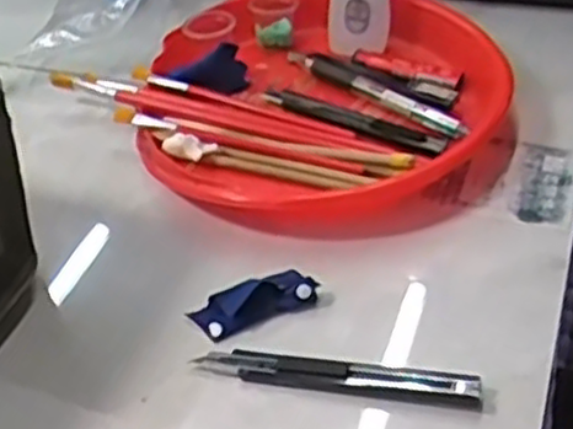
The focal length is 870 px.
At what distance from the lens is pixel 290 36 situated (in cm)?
67.0

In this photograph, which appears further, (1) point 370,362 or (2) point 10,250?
(2) point 10,250

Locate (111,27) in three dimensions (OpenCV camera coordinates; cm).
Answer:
(-13.1, -14.0, 65.6)

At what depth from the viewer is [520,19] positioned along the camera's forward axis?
680mm

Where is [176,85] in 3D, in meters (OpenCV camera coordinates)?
(-0.076, -0.090, 0.609)

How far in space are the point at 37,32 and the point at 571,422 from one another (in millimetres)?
495

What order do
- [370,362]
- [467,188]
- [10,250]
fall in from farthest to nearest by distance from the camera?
[467,188] > [10,250] > [370,362]

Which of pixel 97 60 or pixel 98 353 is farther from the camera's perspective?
pixel 97 60

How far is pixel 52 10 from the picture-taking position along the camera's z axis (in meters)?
0.711

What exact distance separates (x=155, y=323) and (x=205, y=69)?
21.1 centimetres

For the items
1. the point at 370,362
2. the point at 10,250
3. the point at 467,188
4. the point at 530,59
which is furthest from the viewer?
the point at 530,59

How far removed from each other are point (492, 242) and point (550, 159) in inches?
3.43

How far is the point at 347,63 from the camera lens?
625 mm

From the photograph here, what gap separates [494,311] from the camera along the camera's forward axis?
460 millimetres

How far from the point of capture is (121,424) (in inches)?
16.28

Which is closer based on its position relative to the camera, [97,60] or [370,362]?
[370,362]

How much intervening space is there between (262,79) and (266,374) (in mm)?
274

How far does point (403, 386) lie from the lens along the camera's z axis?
1.370ft

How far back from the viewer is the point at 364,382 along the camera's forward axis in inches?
16.61

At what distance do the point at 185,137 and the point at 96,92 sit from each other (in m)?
0.099

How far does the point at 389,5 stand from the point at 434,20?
0.036m

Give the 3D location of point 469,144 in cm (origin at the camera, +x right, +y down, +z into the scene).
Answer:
(10.6, -4.1, 51.0)

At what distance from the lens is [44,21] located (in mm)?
699
